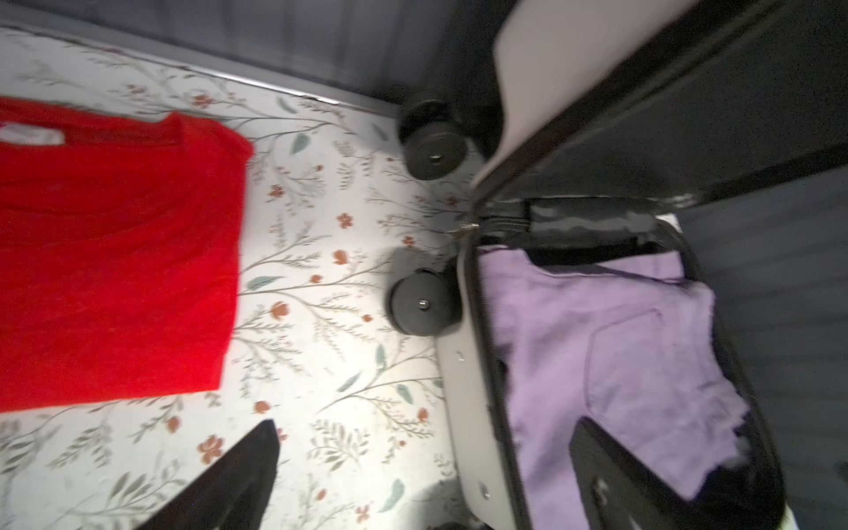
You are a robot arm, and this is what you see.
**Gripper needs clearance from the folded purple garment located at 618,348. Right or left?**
Left

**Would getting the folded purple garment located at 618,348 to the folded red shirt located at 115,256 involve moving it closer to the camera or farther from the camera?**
Closer

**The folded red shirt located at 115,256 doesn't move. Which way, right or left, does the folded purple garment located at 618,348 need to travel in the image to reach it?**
Left

